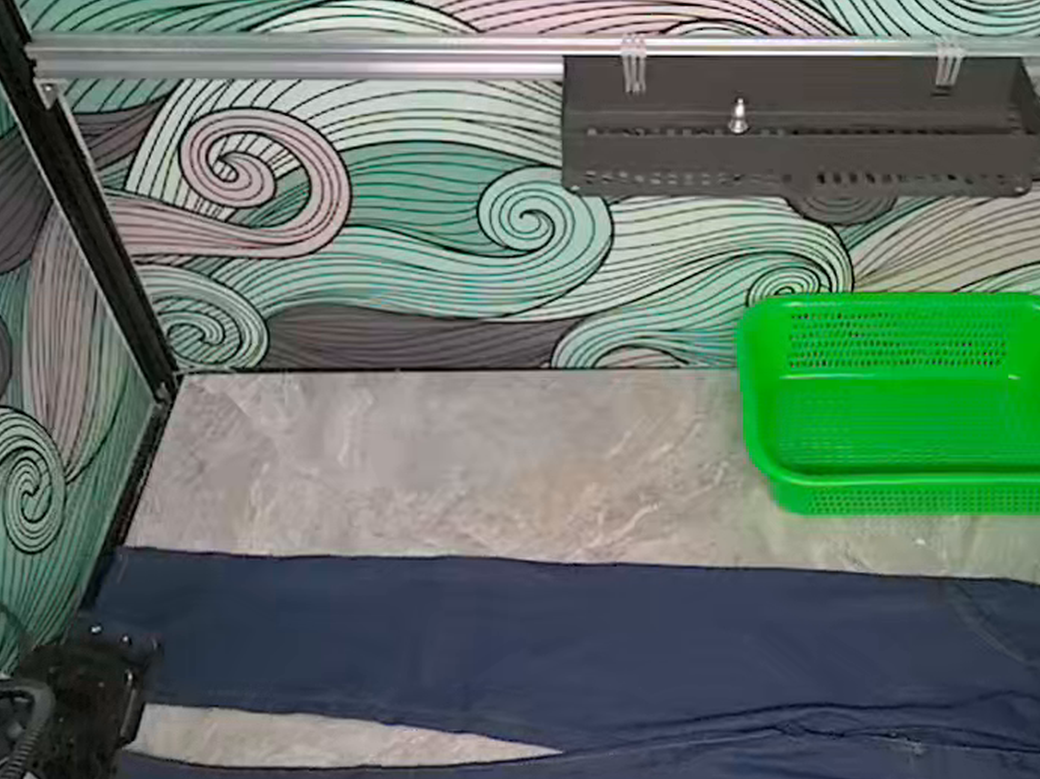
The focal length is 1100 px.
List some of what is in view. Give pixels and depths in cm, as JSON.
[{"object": "green plastic laundry basket", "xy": [852, 404], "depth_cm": 122.0}]
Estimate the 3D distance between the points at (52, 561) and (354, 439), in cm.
31.4
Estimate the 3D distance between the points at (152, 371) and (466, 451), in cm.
39.1
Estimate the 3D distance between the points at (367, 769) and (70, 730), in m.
0.330
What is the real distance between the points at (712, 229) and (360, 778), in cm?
65.2
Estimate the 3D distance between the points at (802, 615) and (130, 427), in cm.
76.5
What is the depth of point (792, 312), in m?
1.219
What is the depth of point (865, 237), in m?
1.175
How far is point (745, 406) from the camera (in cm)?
110.4
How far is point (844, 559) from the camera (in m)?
1.090
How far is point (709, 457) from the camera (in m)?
1.178
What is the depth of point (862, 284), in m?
1.215
